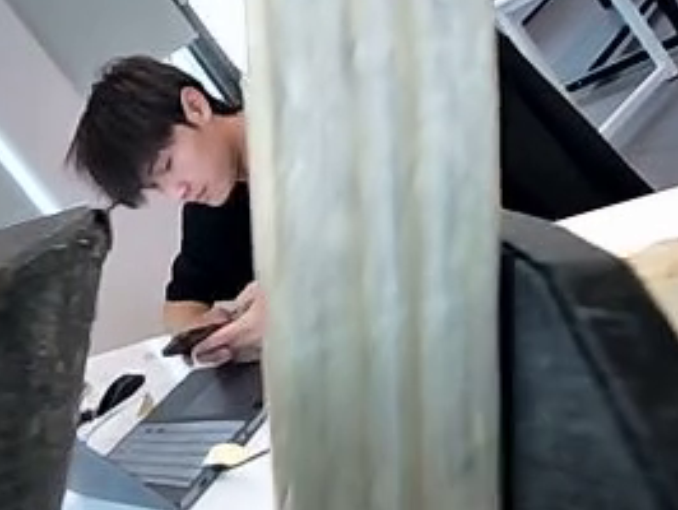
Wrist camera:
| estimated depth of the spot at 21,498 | 3.0 inches |
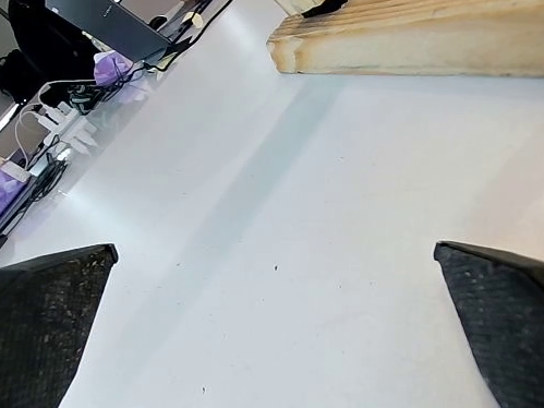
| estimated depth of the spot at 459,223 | 4.1 inches |
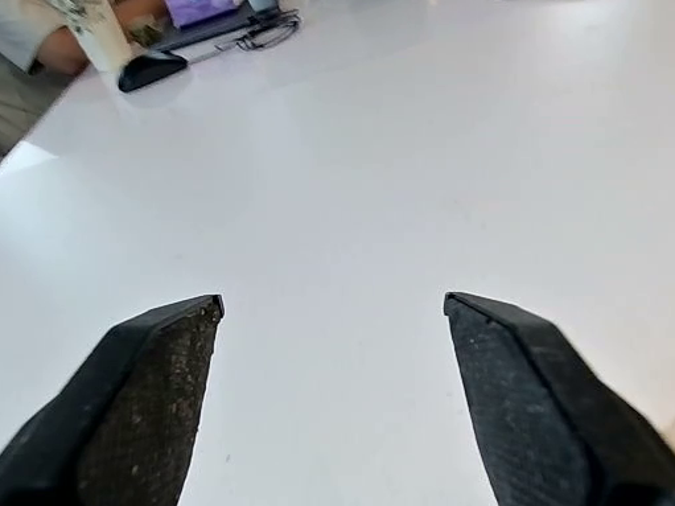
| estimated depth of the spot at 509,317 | 3.0 inches |
